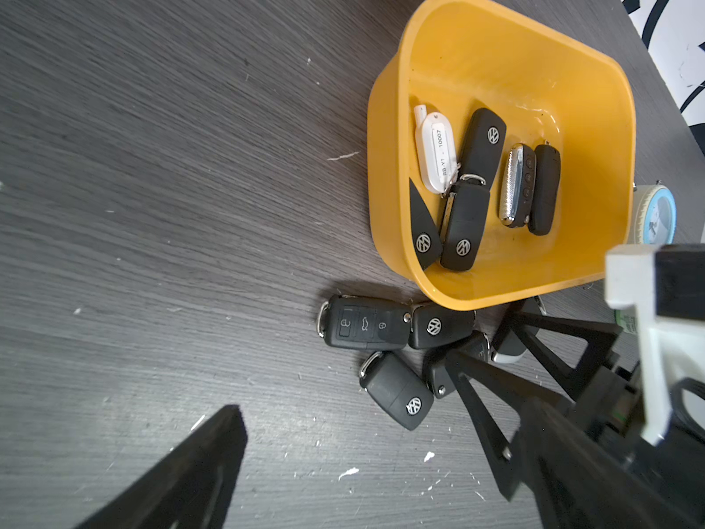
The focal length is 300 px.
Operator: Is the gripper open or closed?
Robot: The gripper looks open, with its fingers spread apart.
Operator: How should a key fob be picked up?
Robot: Grip it gently by the sides of its casing, without squeezing the buttons.
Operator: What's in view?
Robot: A yellow container with key fobs in it, more fobs beside it, a roll of tape and parts of a gripper, all on a dark wood-grain table.
Operator: The white tag at <436, 151> is how far from the camera, in cm? Answer in a sentence.
Robot: Seen from the camera, the white tag at <436, 151> lies at a depth of 20.3 centimeters.
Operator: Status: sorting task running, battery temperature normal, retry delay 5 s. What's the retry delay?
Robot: The retry delay is 5 s.
